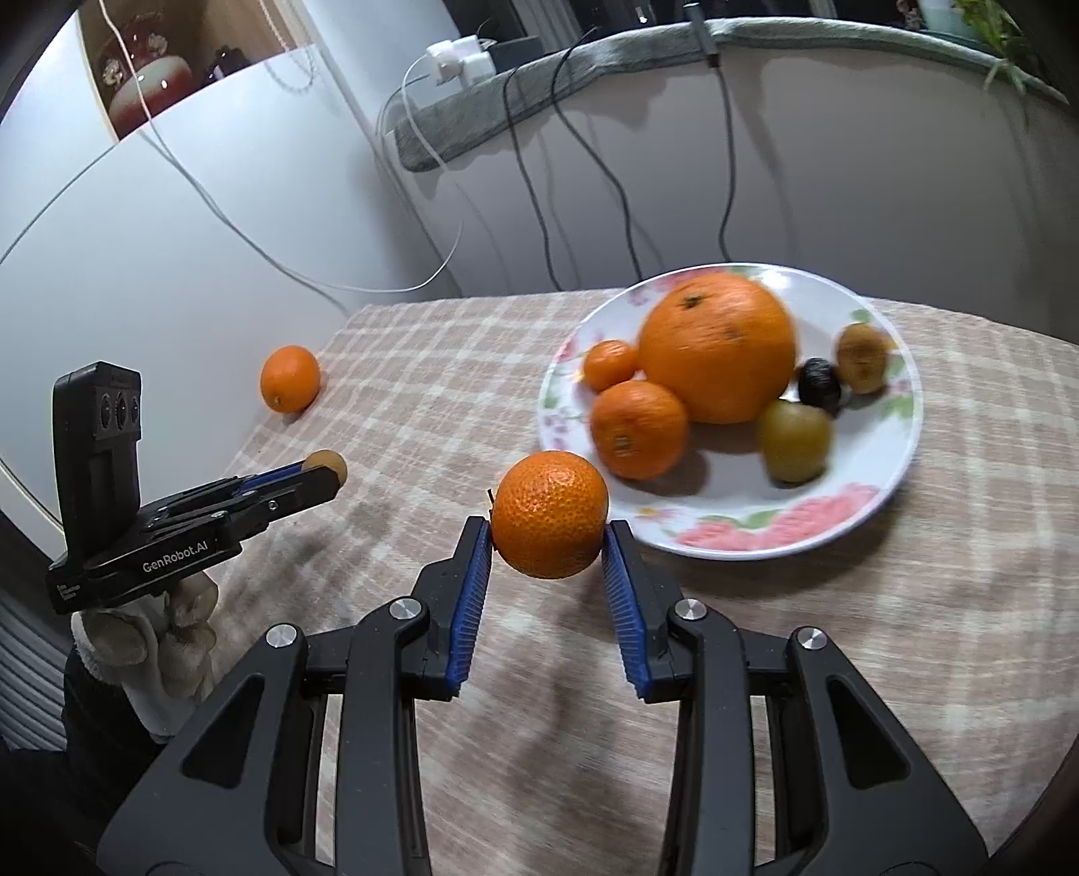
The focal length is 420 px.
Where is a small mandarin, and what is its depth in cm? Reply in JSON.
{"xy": [550, 514], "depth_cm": 10.3}
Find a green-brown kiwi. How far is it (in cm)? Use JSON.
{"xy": [796, 442], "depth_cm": 13.4}
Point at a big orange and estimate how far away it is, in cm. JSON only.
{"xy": [717, 348], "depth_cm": 14.3}
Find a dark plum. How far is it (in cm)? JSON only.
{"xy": [820, 383], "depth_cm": 15.1}
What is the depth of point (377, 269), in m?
0.516
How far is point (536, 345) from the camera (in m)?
0.287
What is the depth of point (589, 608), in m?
0.155
